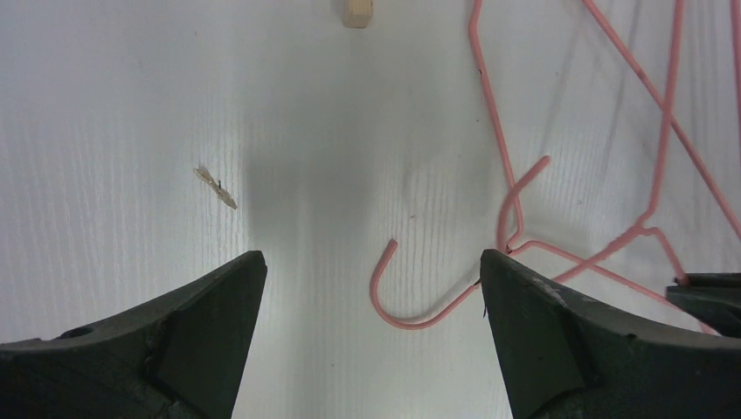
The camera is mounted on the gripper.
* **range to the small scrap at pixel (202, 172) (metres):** 0.21
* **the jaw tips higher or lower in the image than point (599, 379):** higher
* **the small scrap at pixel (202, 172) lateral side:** left
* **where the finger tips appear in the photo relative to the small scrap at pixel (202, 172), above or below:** below
